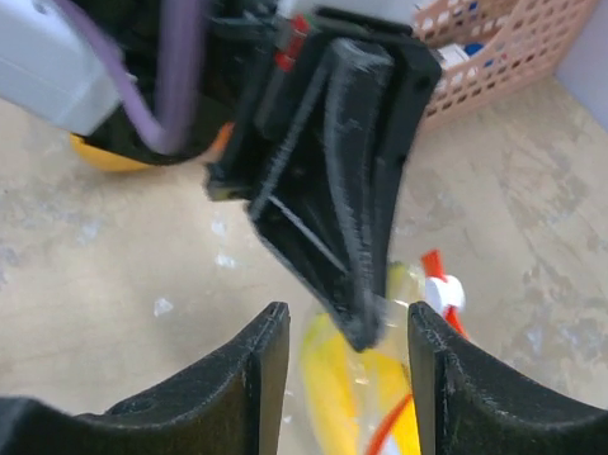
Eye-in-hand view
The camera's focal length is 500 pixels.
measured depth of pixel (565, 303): 455 mm
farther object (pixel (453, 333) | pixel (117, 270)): pixel (117, 270)
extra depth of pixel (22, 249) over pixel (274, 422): 370 mm
